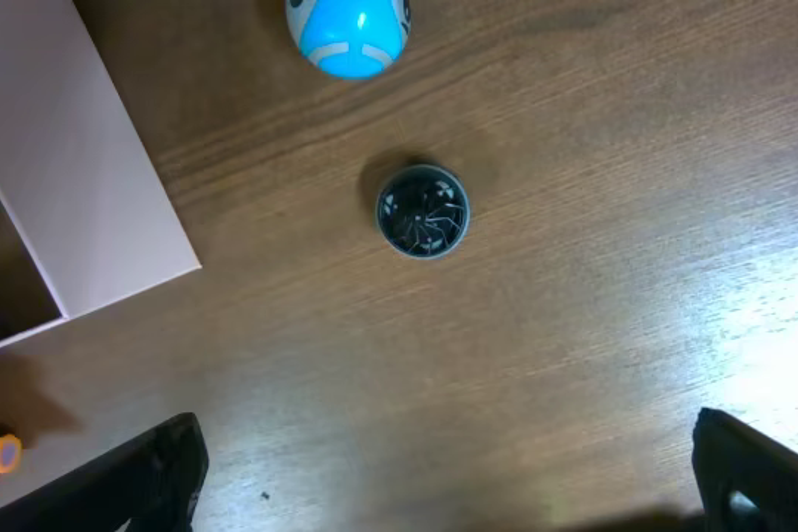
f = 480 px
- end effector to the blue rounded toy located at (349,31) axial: 170 millimetres.
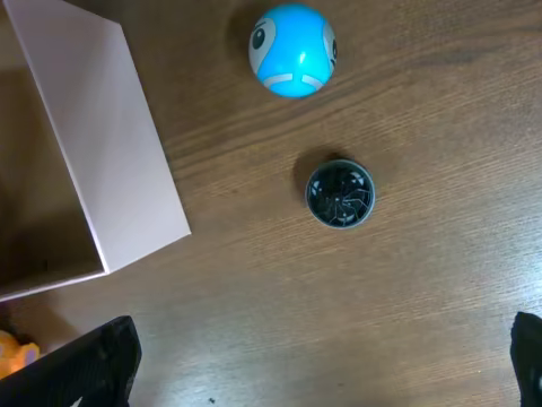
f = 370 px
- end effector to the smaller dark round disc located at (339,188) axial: 182 millimetres.
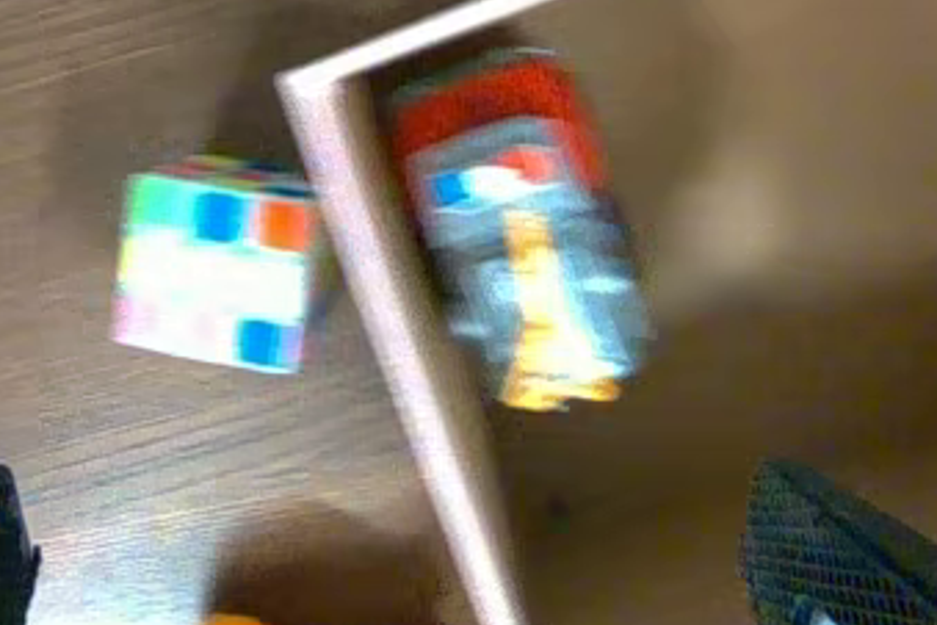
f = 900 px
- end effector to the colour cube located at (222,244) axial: 173 millimetres.
